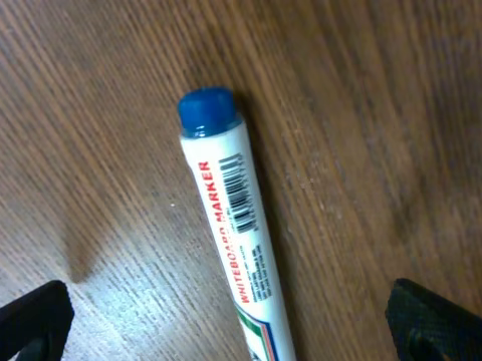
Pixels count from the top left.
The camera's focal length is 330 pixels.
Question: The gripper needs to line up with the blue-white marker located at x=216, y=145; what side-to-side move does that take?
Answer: 0.3 cm to the left.

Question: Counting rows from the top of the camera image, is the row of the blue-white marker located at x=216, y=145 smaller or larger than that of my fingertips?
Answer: Smaller.

